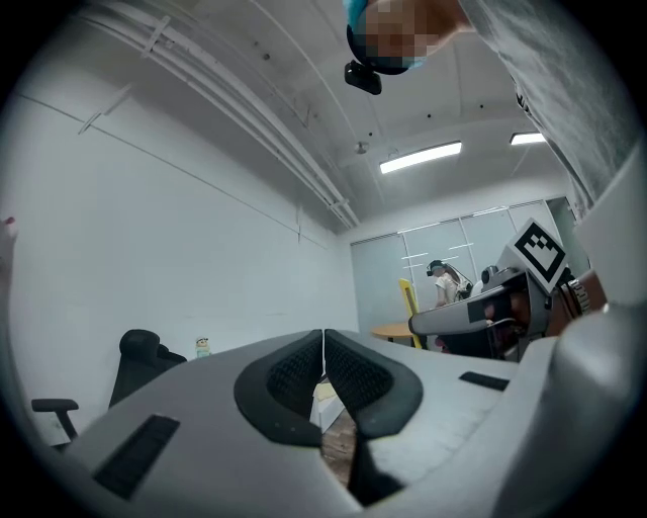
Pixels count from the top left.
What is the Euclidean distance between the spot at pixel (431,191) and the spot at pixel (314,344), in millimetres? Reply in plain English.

Measured point to point, the spot at pixel (431,191) and the spot at pixel (314,344) are 3428 millimetres apart.

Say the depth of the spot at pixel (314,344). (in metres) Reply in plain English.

The spot at pixel (314,344) sits 0.091 metres from the camera.

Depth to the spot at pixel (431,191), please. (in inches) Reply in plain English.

The estimated depth of the spot at pixel (431,191) from the camera is 96.5 inches.

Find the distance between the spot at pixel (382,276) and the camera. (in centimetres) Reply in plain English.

From the lens, the spot at pixel (382,276) is about 261.2 centimetres away.

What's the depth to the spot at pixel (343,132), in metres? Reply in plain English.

The spot at pixel (343,132) lies at roughly 2.111 metres from the camera.

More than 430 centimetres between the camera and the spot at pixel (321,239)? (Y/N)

N

